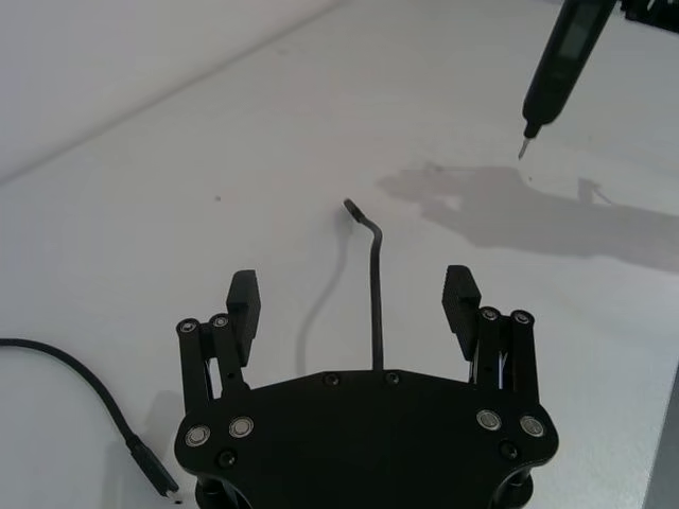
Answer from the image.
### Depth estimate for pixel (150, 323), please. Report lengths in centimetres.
27.0 centimeters

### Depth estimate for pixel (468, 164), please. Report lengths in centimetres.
36.8 centimeters

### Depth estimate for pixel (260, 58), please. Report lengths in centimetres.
52.1 centimeters

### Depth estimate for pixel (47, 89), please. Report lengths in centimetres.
38.0 centimeters

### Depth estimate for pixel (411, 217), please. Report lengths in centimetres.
32.6 centimeters

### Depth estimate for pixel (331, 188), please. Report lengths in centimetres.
35.2 centimeters

